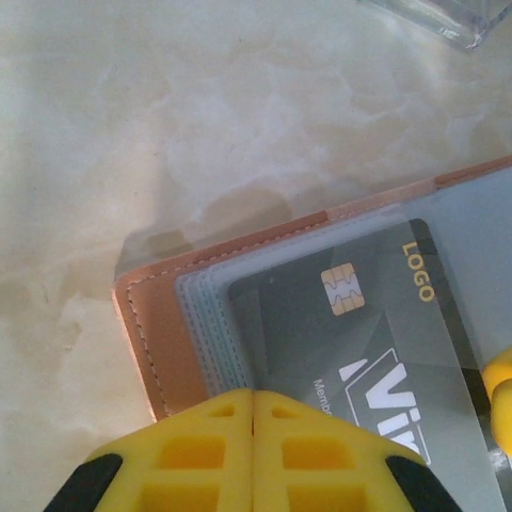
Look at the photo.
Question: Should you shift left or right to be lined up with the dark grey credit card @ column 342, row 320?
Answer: I'm going with right.

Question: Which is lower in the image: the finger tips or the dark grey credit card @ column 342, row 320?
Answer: In the image, the finger tips appear lower than the dark grey credit card @ column 342, row 320.

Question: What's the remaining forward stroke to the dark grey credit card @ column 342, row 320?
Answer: 14 millimetres forward.

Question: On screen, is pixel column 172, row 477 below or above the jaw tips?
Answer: In the frame, pixel column 172, row 477 is below the jaw tips.

